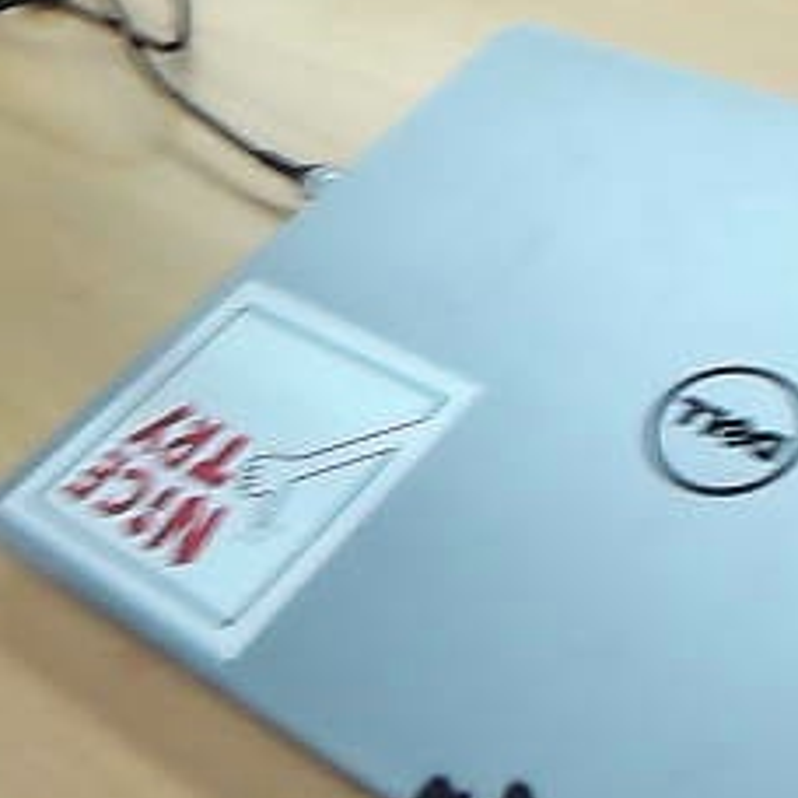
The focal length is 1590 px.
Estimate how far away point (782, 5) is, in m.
0.547
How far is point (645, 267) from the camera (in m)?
0.432
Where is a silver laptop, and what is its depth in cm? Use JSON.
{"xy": [771, 481], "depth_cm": 37.3}
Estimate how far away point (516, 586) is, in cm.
36.3
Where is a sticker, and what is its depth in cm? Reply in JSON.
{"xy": [243, 456], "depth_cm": 40.5}
